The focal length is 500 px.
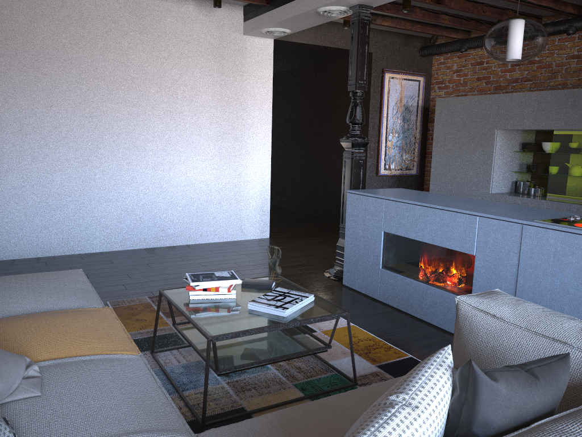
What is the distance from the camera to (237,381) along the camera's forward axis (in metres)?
2.62

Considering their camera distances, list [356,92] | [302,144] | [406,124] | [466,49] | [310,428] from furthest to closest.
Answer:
[302,144] > [406,124] > [466,49] > [356,92] > [310,428]

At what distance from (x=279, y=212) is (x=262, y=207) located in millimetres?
2281

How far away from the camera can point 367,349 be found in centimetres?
307

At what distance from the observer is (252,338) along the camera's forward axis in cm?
271

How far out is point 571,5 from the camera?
17.2ft

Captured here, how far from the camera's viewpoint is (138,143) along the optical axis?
5.42 m

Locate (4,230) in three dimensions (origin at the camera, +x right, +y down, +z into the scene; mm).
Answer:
(-2790, 82, 4915)

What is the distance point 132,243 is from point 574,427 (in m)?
5.04

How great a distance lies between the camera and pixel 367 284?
411 centimetres

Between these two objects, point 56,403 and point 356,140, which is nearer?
point 56,403

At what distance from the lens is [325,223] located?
7568 mm

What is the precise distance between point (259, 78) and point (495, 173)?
2.95m

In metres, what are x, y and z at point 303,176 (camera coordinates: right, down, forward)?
(0.21, -0.76, 8.49)

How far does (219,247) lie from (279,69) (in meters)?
4.23

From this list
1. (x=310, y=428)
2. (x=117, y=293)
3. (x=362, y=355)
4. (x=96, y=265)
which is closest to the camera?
(x=310, y=428)

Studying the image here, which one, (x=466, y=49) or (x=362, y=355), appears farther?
(x=466, y=49)

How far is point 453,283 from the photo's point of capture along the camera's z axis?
3.35m

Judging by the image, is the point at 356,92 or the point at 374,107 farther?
the point at 374,107

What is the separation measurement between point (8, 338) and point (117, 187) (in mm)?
3466

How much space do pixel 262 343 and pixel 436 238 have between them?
4.85 feet

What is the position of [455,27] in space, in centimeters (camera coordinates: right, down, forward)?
(213, -252, 654)

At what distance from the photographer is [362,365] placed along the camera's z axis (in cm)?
285
